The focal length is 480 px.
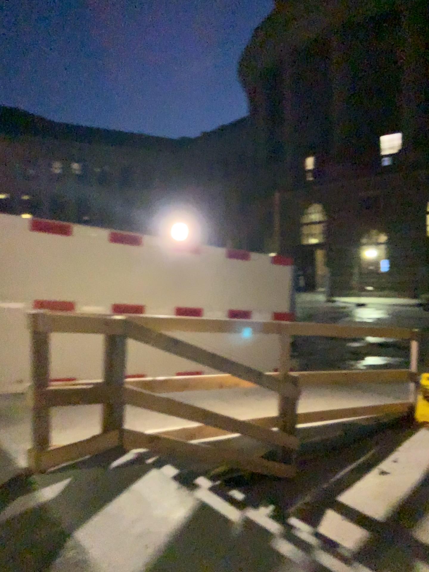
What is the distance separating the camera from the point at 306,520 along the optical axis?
3.90 meters

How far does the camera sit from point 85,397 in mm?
3504

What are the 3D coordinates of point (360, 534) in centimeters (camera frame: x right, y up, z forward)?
(114, -198, 374)

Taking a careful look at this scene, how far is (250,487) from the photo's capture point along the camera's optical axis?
169 inches

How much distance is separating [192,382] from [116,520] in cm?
182

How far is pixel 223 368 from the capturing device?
4262 millimetres

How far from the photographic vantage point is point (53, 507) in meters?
2.75

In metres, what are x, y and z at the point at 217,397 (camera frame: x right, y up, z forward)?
(0.03, -1.10, 4.48)

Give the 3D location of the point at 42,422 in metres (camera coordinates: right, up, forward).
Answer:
(-1.17, -0.98, 3.30)

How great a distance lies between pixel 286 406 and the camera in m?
4.79

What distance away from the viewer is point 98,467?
3.25 meters

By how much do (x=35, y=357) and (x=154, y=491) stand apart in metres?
1.18

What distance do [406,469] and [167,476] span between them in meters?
2.85

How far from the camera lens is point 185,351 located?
3977 mm

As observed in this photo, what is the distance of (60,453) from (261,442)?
2.02m

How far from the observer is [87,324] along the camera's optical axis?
350cm
